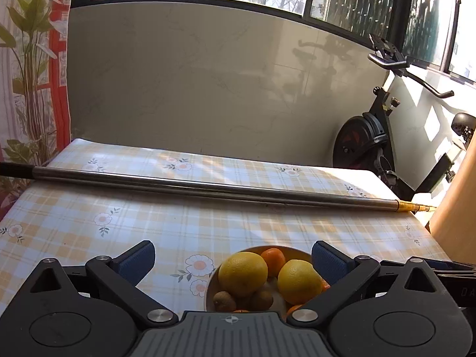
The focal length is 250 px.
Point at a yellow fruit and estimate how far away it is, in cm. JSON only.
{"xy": [242, 273], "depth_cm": 26.7}
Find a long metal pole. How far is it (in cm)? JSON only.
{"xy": [204, 190], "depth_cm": 45.1}
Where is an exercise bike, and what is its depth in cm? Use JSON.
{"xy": [385, 134], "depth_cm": 110.3}
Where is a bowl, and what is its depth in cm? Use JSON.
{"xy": [211, 287], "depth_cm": 27.3}
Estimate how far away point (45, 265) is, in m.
0.074
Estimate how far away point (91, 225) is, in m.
0.347
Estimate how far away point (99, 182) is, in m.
0.421
